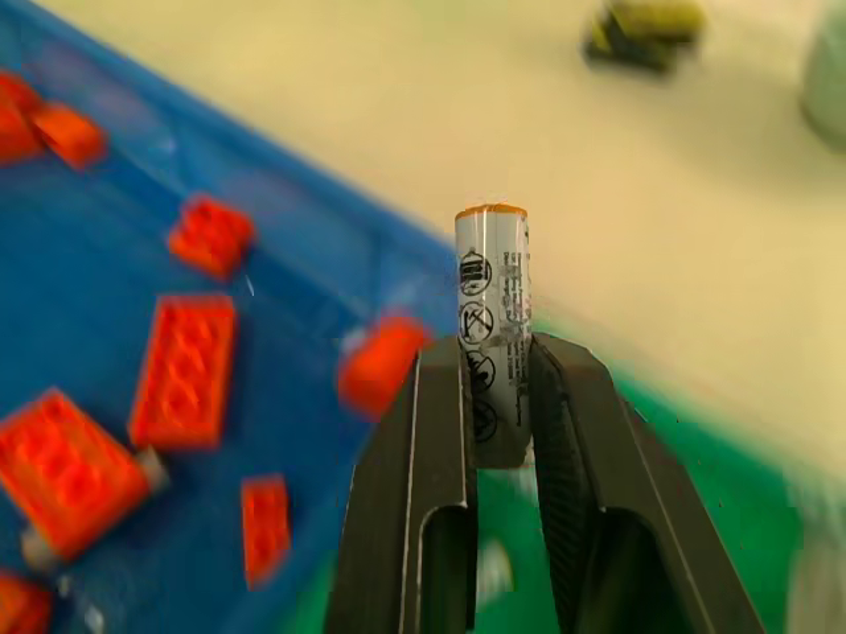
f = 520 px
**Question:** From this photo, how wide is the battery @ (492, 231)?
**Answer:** 1.3 cm

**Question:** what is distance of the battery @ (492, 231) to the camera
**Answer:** 9.3 cm

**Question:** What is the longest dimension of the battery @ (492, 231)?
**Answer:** 4.6 cm

